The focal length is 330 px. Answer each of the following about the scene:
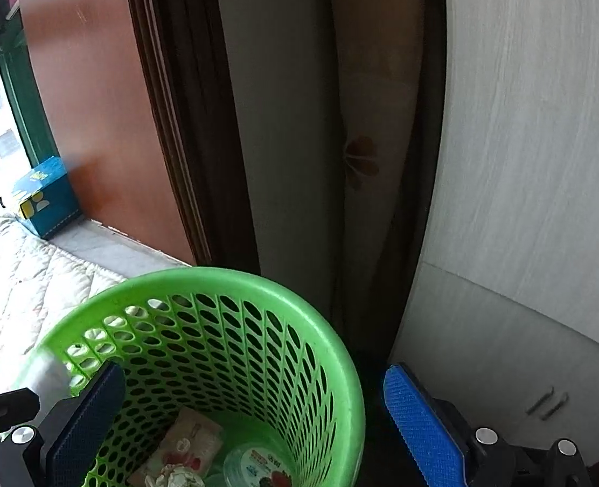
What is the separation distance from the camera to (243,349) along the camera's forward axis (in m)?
0.318

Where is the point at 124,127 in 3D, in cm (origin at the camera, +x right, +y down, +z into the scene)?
(-17.4, -12.3, 29.1)

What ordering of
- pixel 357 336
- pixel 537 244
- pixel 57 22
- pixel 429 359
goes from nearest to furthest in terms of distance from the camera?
pixel 57 22 < pixel 537 244 < pixel 429 359 < pixel 357 336

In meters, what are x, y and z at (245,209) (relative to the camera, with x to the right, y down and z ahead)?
(-0.062, -0.040, 0.387)

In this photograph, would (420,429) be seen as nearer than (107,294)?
Yes

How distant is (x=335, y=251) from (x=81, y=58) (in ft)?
1.972

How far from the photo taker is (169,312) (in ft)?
0.967

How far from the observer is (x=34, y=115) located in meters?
0.646

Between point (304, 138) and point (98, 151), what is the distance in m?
0.298

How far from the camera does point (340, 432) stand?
0.180m

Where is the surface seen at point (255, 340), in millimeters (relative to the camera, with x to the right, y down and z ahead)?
(-41, 92, 304)

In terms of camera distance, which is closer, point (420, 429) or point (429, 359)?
point (420, 429)

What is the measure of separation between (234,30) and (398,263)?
1.683 feet

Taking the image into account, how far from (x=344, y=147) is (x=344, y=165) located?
0.034 metres

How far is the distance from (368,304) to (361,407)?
58.0cm

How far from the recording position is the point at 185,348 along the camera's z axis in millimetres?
322

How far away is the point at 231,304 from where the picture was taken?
290 millimetres

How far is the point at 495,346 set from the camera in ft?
1.535

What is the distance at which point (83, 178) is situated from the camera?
0.417 metres

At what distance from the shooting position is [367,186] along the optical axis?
0.557m

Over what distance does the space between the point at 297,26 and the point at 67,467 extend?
0.497 m

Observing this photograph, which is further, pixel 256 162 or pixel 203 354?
pixel 256 162

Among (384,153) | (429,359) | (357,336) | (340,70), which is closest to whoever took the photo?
(340,70)
